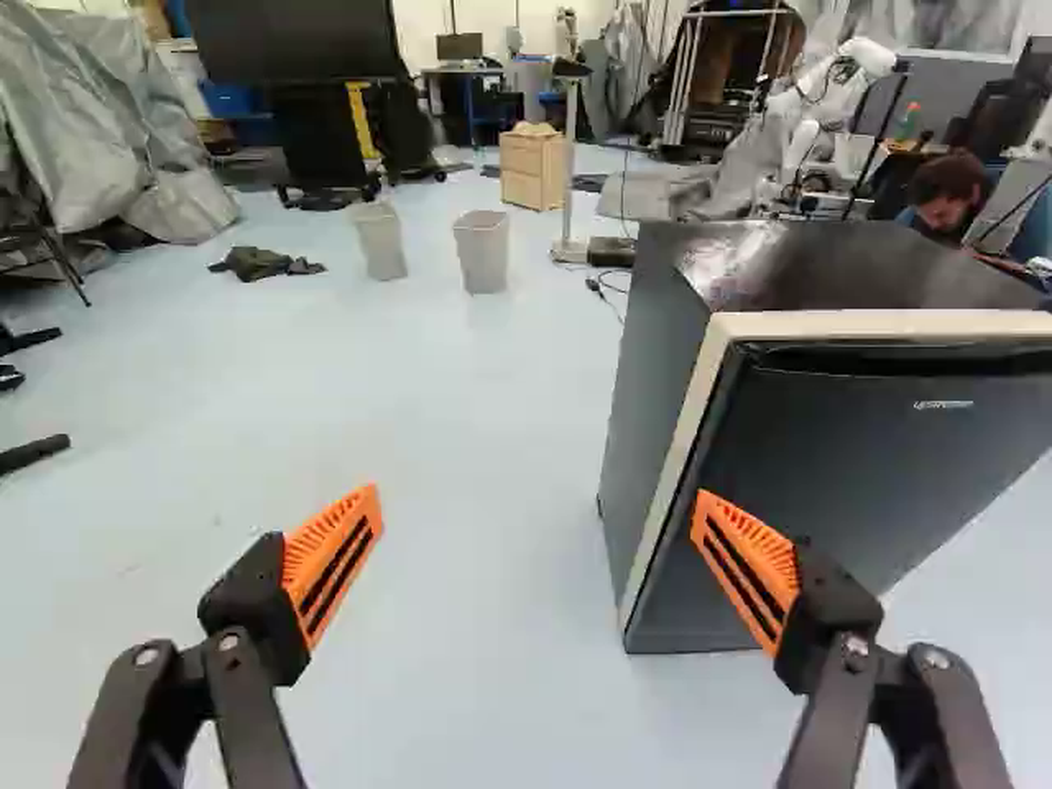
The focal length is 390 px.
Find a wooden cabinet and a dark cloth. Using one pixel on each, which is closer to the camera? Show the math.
Wooden cabinet: at (533, 170), depth ≈ 323.5 cm
Dark cloth: at (263, 263), depth ≈ 236.7 cm
Comparison: 236.7 < 323.5
Closer: dark cloth
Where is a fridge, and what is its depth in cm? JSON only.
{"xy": [888, 479], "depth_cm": 47.5}
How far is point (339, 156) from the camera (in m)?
3.48
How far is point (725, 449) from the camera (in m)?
0.44
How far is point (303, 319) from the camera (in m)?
1.97
